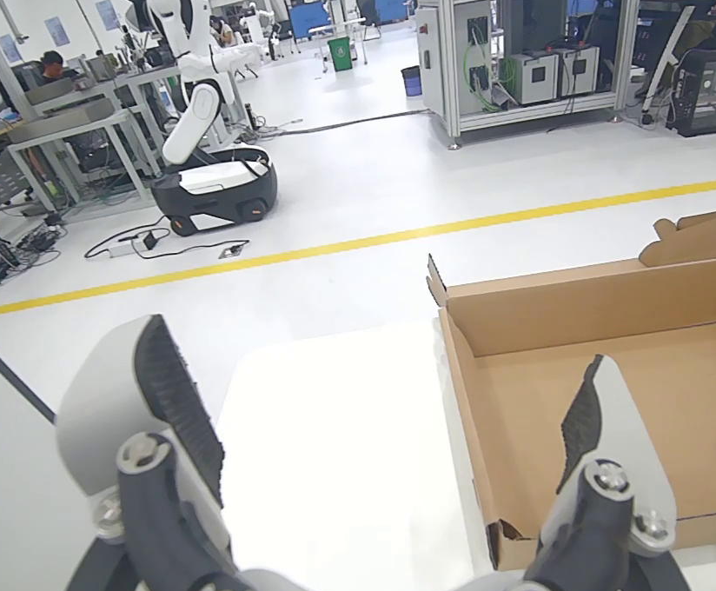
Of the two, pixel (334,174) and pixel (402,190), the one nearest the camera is pixel (402,190).
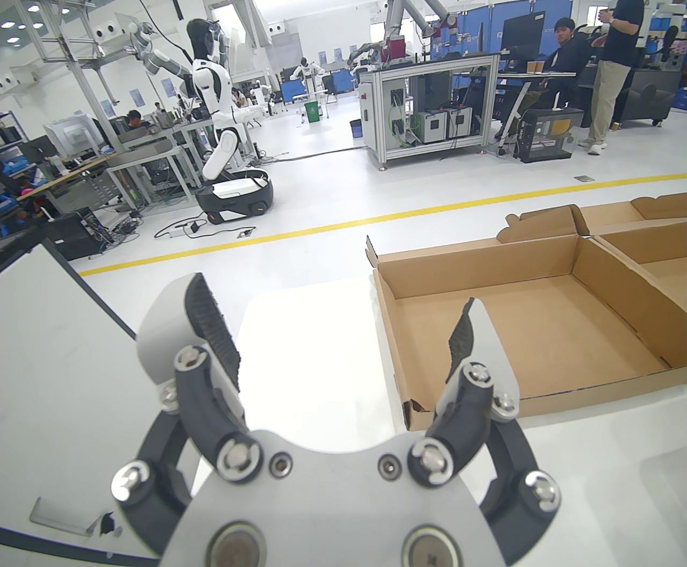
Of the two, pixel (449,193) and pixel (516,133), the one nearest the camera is pixel (449,193).
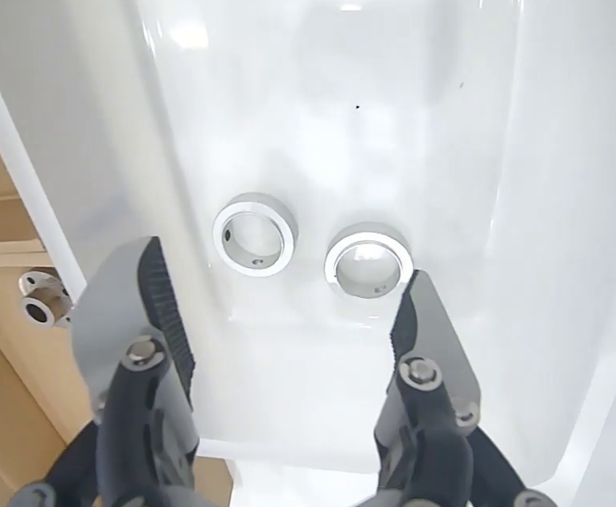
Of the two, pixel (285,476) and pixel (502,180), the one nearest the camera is pixel (502,180).
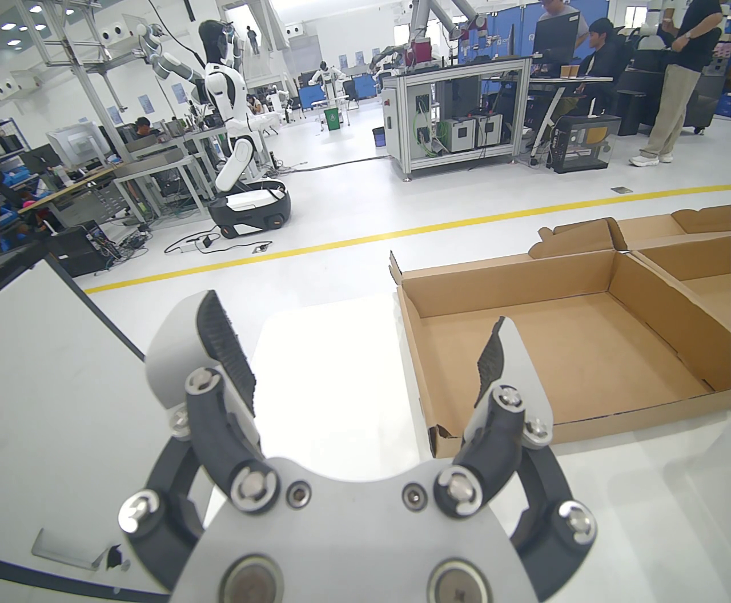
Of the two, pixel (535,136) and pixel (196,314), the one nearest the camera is pixel (196,314).
